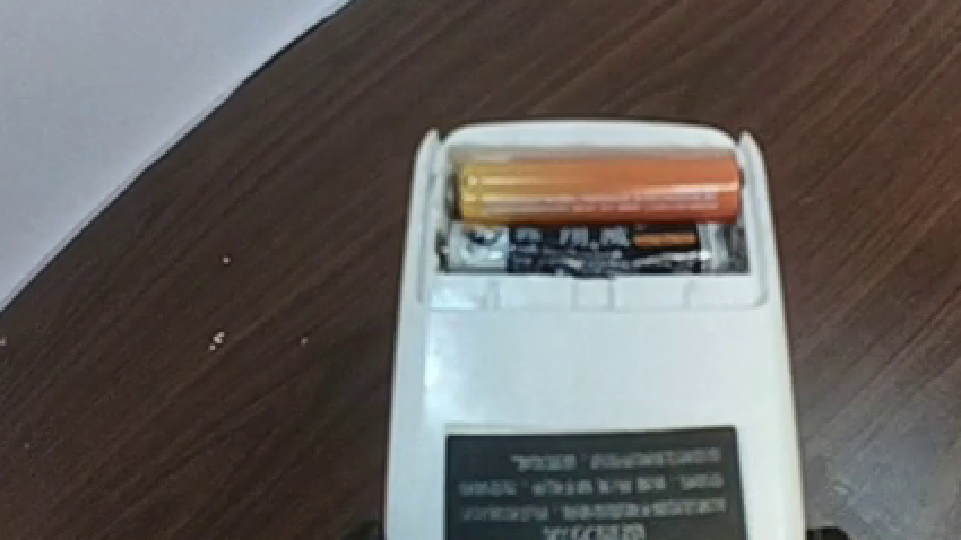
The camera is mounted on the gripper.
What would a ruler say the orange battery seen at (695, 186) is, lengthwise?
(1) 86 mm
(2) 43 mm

2

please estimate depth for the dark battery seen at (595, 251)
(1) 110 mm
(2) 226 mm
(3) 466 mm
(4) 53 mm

1

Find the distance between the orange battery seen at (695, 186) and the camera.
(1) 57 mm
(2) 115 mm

2

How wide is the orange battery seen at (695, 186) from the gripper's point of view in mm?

10 mm

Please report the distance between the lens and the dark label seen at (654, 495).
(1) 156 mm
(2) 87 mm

2

